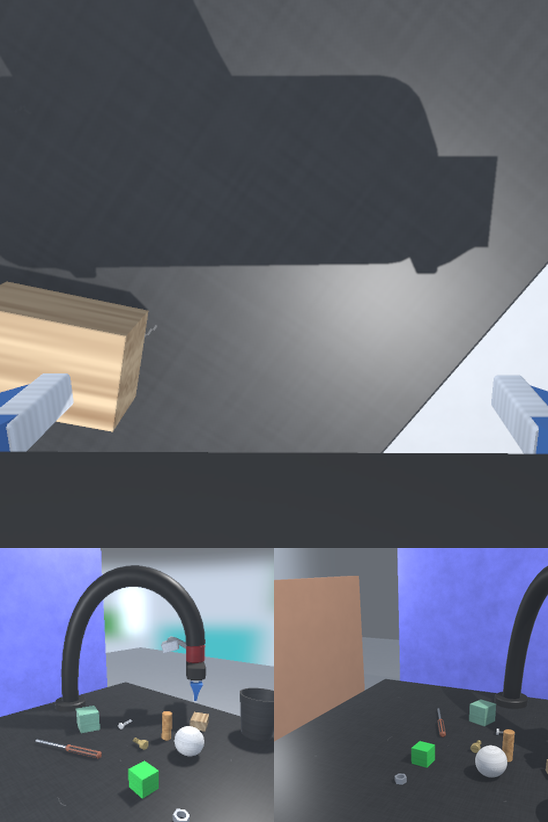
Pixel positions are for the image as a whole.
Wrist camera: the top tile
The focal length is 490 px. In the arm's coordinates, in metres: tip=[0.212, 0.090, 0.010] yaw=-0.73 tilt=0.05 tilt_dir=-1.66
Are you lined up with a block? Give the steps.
Block: pixel (53, 341)
Going straight down, the gripper lands at: (290, 311)
Gap right in the picture ≈ -0.074 m
Gap up in the picture ≈ -0.001 m
Picture right, in the arm's axes = (cos(yaw), sin(yaw)) = (cos(-0.73), sin(-0.73)) = (0.745, -0.667)
Picture up, in the arm's axes = (-sin(yaw), cos(yaw)) = (0.667, 0.745)
Move = gap right × picture right + gap up × picture up = -0.074 × (0.745, -0.667) + (-0.001) × (0.667, 0.745) = (-0.056, 0.049) m
Goal = tip + move = (0.212, 0.090) + (-0.056, 0.049) = (0.156, 0.139) m
Distance to move = √((-0.056)² + 0.049²) = 0.074 m
Lined up (within 0.02 m)? 0.074 ≥ 0.02, so no
